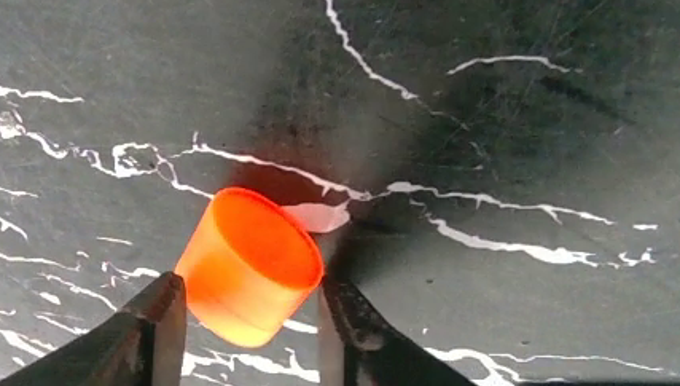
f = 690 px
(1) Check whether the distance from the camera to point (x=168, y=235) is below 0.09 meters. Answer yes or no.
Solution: no
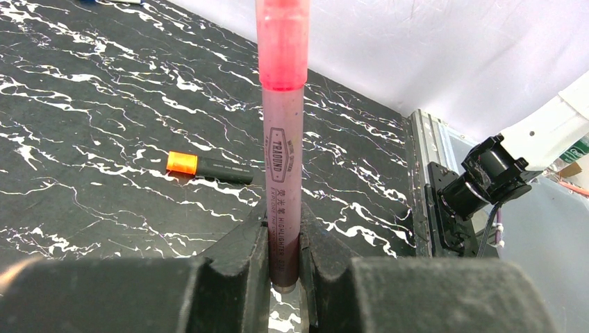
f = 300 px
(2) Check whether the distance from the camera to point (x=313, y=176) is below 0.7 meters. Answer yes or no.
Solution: yes
